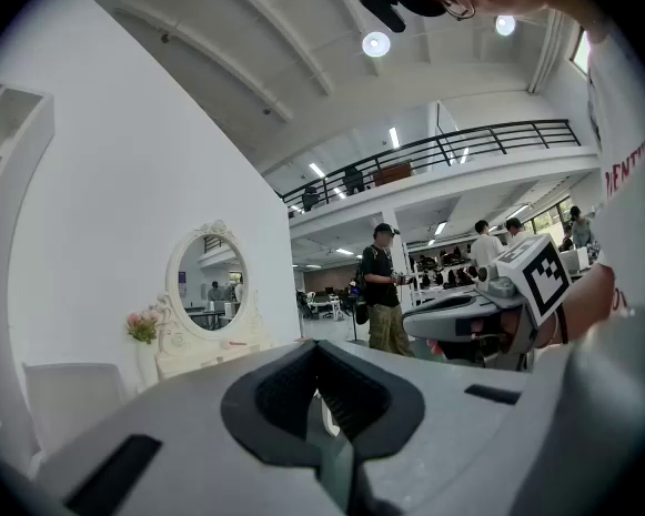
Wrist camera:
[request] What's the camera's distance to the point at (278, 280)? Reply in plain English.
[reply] Approximately 1.41 meters.
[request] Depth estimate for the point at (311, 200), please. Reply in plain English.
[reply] Roughly 4.00 meters from the viewpoint.
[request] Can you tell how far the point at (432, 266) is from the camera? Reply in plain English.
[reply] Its depth is about 2.65 meters.
